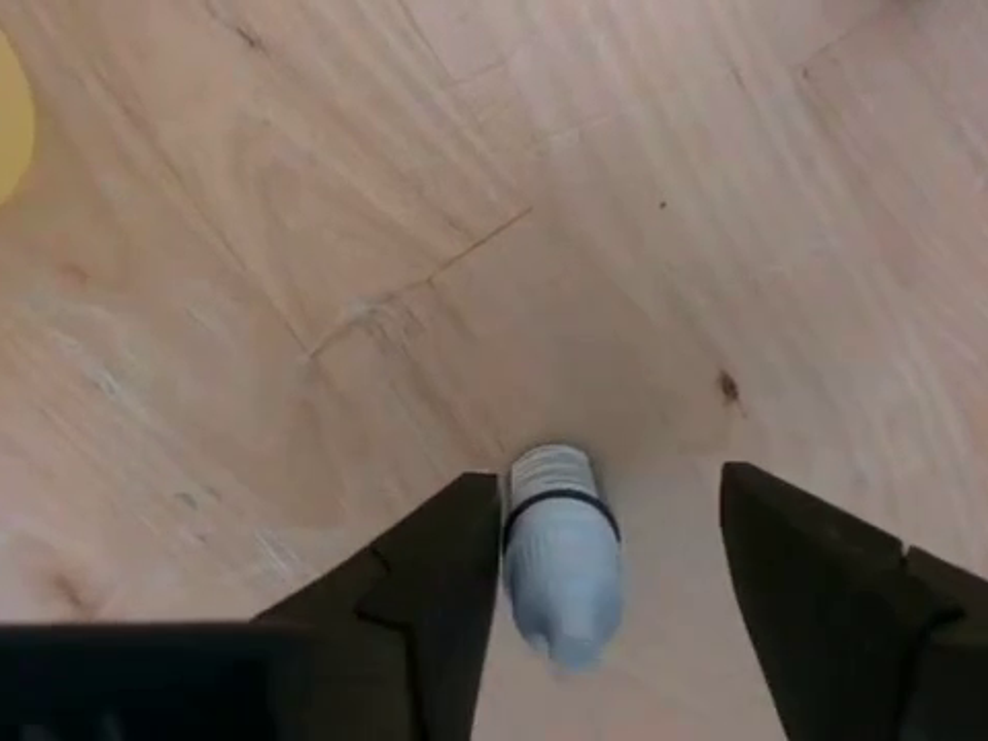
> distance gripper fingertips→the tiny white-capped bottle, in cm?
2.1 centimeters from the fingertips.
